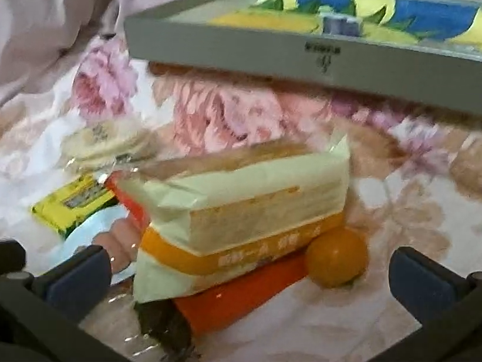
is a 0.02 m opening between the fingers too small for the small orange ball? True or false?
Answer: true
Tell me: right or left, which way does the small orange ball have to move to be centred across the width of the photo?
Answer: left
